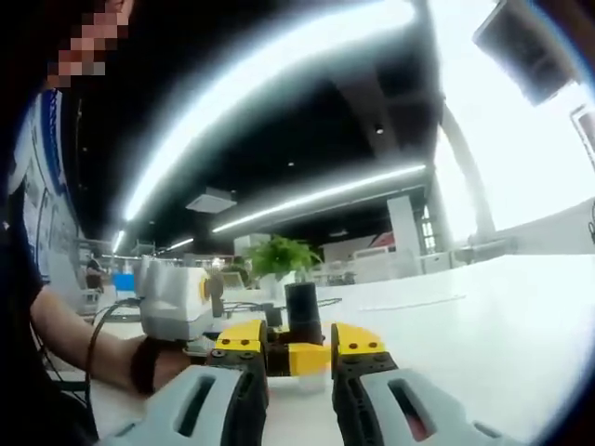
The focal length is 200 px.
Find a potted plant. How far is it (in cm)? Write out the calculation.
Pixel: (282, 260)
Endpoints: (259, 280), (300, 242)
Apparent size = √((300 - 259)² + (280 - 242)²) = 56 px
Real size ≈ 27.3 cm
Distance = focal length × real size / apparent size = 200 × 27.3 / 56 = 97.5 cm
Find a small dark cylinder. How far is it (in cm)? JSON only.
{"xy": [300, 295], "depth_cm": 18.6}
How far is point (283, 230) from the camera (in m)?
5.367
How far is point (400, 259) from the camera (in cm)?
125.1
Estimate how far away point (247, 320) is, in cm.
51.0
